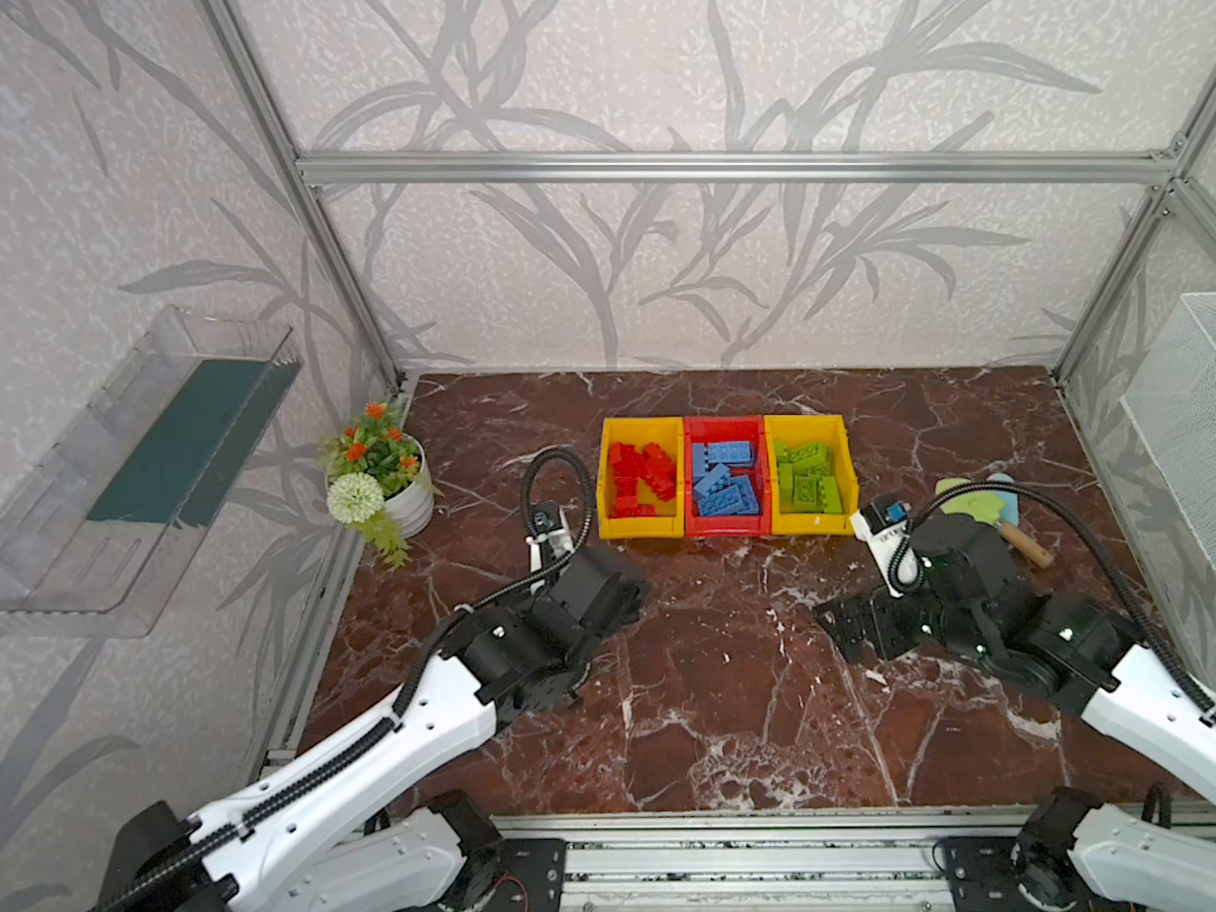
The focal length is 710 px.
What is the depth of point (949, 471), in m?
1.094
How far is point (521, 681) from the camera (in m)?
0.519
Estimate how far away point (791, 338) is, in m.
1.221
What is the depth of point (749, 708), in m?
0.868
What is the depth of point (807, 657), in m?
0.912
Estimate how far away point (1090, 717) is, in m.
0.512
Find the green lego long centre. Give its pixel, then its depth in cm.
(799, 491), 104.4 cm
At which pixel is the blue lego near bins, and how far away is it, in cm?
(717, 452), 108.5 cm
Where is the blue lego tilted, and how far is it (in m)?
(721, 492), 1.033 m
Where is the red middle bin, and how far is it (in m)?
(701, 431), 1.112 m
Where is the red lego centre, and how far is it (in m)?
(629, 466), 1.040 m
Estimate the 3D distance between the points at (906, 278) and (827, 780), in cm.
75.0
